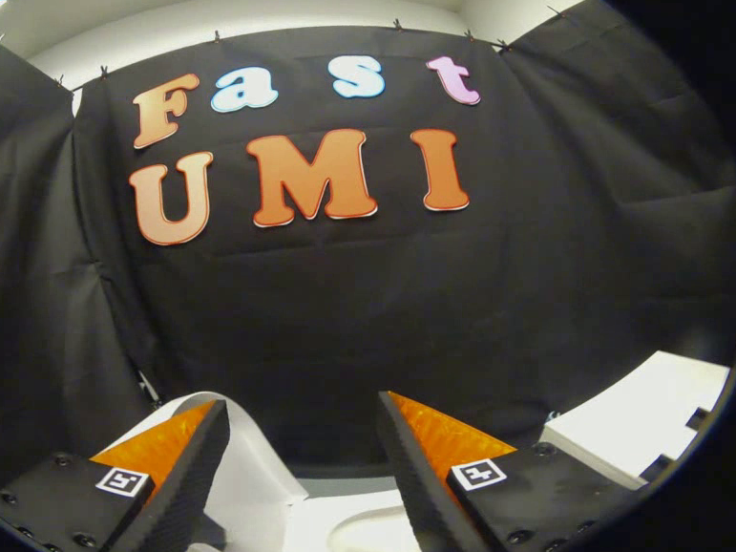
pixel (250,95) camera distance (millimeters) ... 901
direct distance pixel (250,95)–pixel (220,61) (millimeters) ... 293
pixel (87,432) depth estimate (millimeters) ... 620
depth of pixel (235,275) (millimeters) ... 937
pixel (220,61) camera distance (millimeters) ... 874
